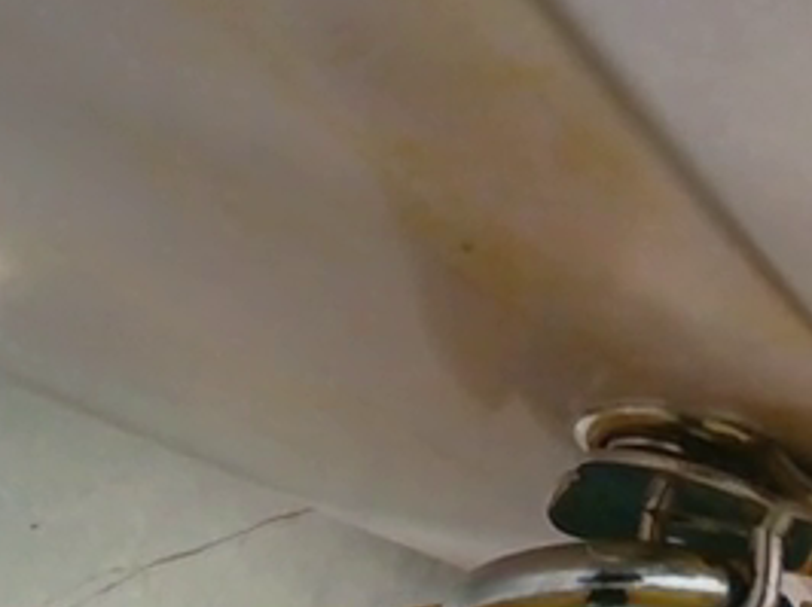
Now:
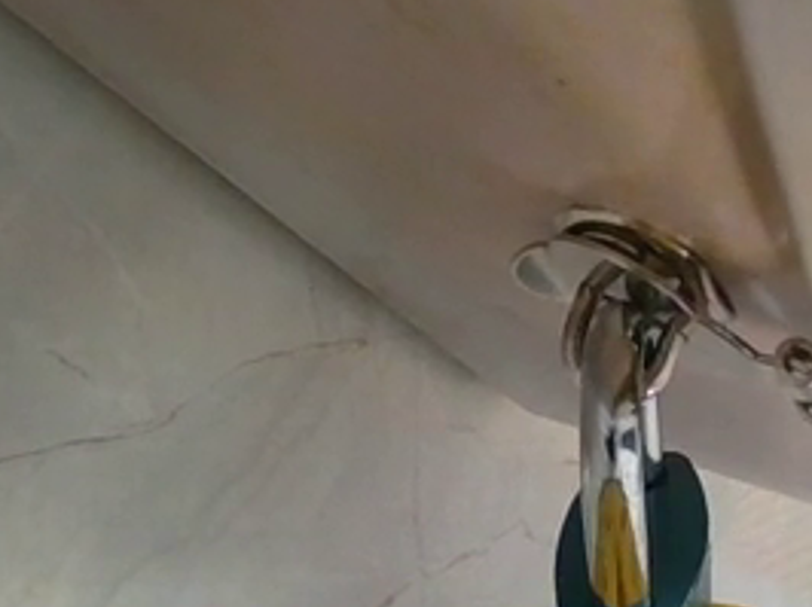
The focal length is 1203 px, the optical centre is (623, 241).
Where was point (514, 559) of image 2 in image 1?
hidden
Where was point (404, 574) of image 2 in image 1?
hidden
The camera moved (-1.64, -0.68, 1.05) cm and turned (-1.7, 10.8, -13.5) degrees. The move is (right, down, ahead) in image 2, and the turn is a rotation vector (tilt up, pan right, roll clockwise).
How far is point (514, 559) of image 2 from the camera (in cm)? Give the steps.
In image 1: hidden, so can't triangulate
Depth: about 24.3 cm
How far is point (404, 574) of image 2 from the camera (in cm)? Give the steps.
In image 1: hidden, so can't triangulate
Depth: about 20.2 cm
